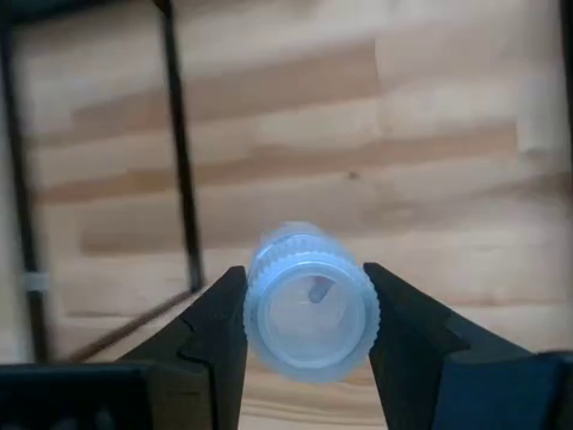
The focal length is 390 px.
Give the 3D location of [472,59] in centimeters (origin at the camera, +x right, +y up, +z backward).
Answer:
(11.3, 9.5, -24.0)

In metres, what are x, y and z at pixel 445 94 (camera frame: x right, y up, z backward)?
(0.099, 0.075, -0.244)

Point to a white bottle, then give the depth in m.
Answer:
(310, 317), 0.093 m

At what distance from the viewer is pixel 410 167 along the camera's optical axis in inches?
9.82

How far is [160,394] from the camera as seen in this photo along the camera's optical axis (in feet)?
0.130

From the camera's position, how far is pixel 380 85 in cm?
25.1

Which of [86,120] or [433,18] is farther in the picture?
[86,120]

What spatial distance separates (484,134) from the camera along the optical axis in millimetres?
241

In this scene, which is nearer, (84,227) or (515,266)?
(515,266)

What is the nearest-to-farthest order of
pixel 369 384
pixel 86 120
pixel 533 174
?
pixel 533 174, pixel 369 384, pixel 86 120

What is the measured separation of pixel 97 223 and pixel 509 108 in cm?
29.5

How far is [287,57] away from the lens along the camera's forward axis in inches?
10.29

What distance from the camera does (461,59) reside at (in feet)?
0.792

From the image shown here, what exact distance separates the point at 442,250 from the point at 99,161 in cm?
25.4

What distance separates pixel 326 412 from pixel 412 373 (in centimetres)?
21.9

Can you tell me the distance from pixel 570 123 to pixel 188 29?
0.253m

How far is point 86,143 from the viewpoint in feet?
0.959

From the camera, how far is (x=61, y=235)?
29.9 cm
